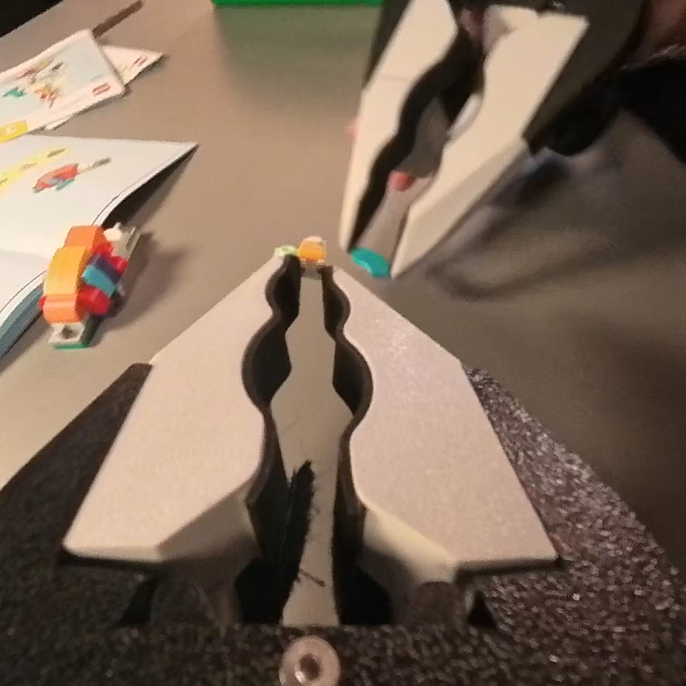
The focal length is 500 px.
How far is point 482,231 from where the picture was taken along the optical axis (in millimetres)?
240

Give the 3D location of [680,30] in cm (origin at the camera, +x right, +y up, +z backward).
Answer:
(12.6, 12.0, -19.6)

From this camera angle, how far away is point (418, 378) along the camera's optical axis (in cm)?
9.5

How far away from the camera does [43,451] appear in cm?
7.5

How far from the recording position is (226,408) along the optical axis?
8.5cm

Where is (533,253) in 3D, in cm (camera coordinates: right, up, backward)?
(8.2, 4.1, -22.7)

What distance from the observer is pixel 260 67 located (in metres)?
0.395

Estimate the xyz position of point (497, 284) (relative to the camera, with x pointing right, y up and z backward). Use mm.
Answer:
(64, 26, -219)

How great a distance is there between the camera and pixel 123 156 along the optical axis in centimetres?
32.8

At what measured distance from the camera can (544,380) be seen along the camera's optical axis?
18.8 centimetres

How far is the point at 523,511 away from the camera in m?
0.073

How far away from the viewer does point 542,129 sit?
16.9 cm

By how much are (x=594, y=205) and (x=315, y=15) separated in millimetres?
347
